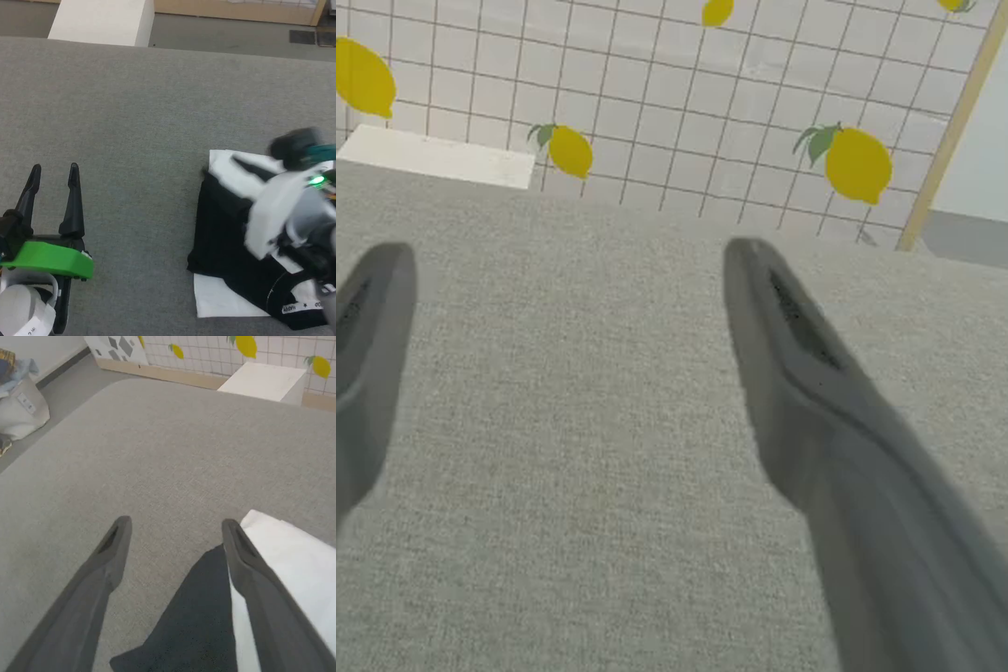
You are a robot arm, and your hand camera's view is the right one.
* **viewer distance to the spot at pixel x=792, y=62:** 886mm
* **viewer distance to the spot at pixel x=719, y=443:** 299mm
* **viewer distance to the spot at pixel x=872, y=315:** 397mm
